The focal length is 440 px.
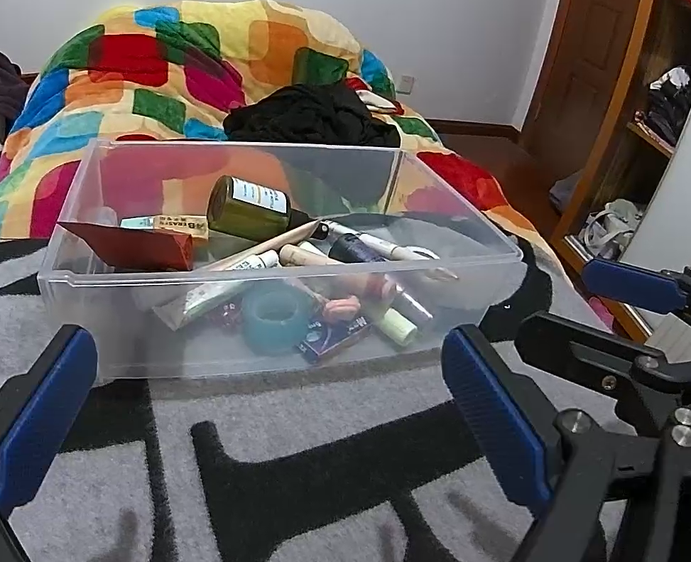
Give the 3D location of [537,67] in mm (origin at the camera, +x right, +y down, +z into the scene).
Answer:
(1183, -1171, 2169)

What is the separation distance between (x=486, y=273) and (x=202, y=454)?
0.579ft

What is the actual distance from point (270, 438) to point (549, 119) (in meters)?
2.500

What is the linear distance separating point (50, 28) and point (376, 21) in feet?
4.612

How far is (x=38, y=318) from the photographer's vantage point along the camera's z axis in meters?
0.207

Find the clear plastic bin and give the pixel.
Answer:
(270,261)

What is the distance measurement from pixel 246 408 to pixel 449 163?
2.212ft

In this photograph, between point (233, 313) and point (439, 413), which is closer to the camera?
point (233, 313)

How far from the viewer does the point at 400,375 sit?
254 millimetres

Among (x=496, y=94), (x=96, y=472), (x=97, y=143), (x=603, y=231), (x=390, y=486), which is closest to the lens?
(x=96, y=472)

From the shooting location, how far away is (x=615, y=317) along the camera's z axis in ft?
4.245

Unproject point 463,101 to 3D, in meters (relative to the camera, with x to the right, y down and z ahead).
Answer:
(0.690, -0.962, 2.234)

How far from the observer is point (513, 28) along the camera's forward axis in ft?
6.520

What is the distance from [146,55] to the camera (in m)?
0.676

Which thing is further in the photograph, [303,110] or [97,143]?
[303,110]

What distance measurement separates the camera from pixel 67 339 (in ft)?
0.278

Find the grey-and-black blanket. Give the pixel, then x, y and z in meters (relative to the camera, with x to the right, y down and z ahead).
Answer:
[306,516], at (-0.013, 0.105, 0.173)

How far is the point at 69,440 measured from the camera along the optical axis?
16.7cm

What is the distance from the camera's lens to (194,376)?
21.6cm
